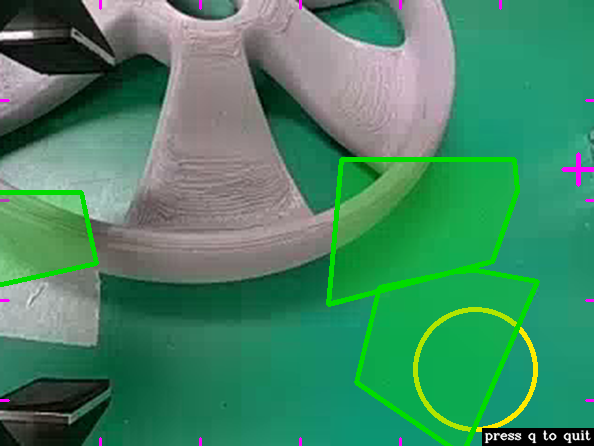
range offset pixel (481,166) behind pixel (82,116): 0.054 m
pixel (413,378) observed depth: 0.209 m
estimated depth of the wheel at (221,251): 0.162 m
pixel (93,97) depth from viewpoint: 0.222 m
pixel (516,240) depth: 0.255 m
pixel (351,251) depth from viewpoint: 0.226 m
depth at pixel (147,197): 0.190 m
